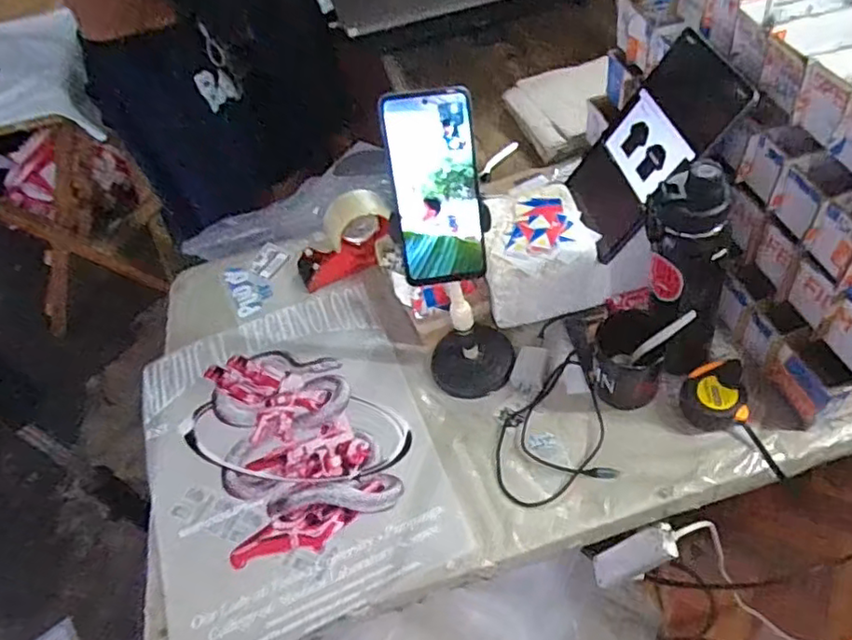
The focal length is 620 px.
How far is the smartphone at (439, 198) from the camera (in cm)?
54.5
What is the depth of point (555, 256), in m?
0.791
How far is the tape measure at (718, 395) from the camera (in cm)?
71.4
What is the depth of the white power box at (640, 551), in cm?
76.2
